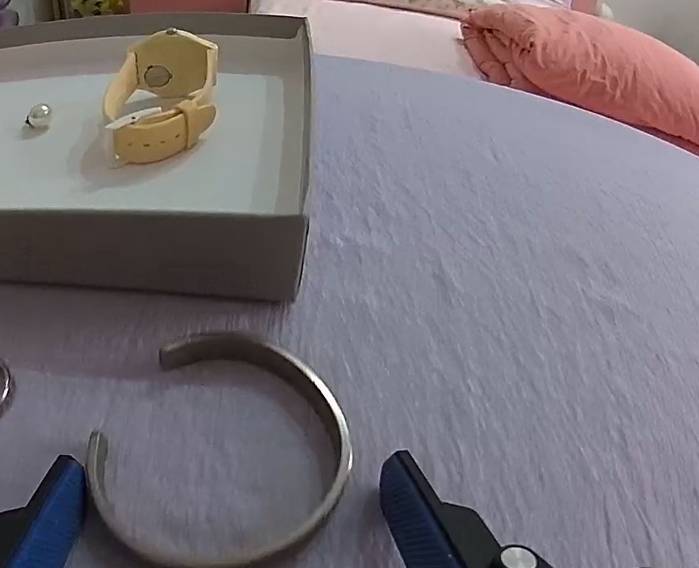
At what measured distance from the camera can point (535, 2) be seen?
1.656 meters

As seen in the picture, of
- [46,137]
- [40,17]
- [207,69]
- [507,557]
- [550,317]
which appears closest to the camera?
[507,557]

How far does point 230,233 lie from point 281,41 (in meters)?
0.201

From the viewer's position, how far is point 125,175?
19.0 cm

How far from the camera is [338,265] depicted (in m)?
0.174

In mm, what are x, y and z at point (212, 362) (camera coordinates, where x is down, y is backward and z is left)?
(22, -138, 39)

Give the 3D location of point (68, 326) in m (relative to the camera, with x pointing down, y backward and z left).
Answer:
(0.012, -0.136, 0.086)

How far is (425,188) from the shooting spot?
21.8 centimetres

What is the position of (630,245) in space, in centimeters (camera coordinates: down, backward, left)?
(-2.3, -22.5, -14.5)

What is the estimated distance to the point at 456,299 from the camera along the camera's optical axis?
173mm

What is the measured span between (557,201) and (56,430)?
236 millimetres

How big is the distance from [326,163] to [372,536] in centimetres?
15.8

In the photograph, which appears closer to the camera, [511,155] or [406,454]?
[406,454]

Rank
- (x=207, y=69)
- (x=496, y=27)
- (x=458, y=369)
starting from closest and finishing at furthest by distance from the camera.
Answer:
1. (x=458, y=369)
2. (x=207, y=69)
3. (x=496, y=27)

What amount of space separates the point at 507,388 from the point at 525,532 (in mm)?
46

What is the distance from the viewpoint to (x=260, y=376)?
0.450 feet

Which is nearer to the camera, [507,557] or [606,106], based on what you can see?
[507,557]

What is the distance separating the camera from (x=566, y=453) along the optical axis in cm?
13.8

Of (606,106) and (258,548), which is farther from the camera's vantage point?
(606,106)

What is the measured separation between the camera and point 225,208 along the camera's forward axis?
0.602 feet

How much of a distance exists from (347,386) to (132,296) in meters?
0.074

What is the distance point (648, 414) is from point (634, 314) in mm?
50

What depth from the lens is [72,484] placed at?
0.092m
